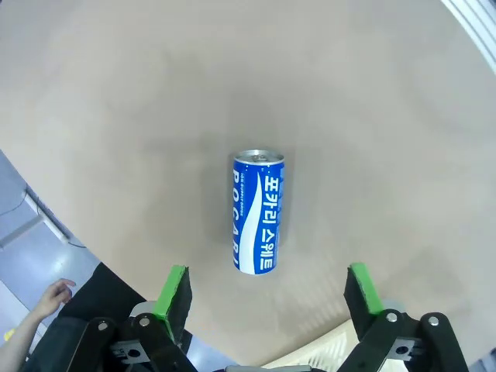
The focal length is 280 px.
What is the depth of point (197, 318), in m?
0.423
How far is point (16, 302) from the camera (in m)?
2.106
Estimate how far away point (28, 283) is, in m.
1.990
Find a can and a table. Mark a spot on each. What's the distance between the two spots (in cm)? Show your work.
Can: at (260, 222), depth ~ 27.8 cm
Table: at (154, 116), depth ~ 31.1 cm
Difference in the image plane ~ 17.0 cm
Depth difference = 31.1 - 27.8 = 3.3 cm
Straight-line distance = sqrt(difference in the image plane**2 + depth difference**2) = sqrt(17.0**2 + 3.3**2) = 17.3 cm
